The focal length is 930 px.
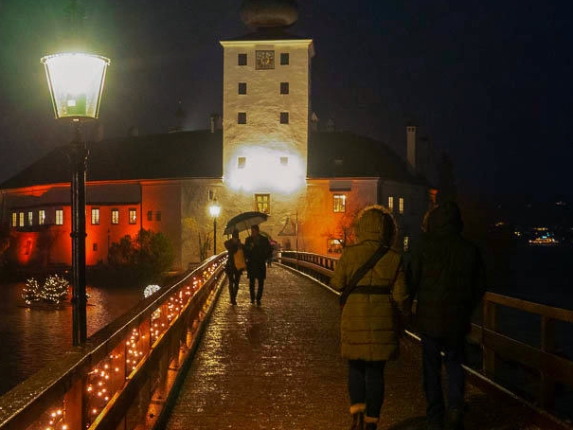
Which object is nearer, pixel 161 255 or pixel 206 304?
pixel 206 304

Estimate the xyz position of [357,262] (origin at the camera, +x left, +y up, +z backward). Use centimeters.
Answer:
(-59, -40, -778)

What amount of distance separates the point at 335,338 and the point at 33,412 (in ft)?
42.2

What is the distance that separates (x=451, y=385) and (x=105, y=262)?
69508 millimetres

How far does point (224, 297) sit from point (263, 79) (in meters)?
47.7

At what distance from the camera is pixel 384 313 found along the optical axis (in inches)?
304

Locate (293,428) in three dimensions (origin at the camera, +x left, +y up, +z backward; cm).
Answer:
(-7, -204, -882)

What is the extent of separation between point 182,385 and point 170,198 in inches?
2658

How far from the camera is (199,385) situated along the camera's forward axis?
11409 millimetres

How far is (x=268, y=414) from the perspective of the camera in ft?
31.4

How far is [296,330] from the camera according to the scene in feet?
58.8

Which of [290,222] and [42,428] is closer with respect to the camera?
[42,428]

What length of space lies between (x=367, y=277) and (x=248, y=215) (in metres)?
28.8

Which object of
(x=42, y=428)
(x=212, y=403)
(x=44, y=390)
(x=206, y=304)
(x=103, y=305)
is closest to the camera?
(x=44, y=390)

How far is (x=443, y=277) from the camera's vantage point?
8059mm

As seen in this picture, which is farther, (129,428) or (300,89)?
(300,89)

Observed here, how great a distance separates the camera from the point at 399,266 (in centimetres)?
778

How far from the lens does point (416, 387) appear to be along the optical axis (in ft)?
36.9

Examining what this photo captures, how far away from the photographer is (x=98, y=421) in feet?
19.5

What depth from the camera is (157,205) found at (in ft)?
259

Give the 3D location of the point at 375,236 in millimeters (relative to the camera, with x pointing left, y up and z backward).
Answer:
(-740, -181, -7871)

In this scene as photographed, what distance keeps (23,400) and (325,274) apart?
105 feet

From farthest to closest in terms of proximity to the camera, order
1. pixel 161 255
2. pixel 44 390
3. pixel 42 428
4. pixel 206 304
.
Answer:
pixel 161 255 → pixel 206 304 → pixel 42 428 → pixel 44 390
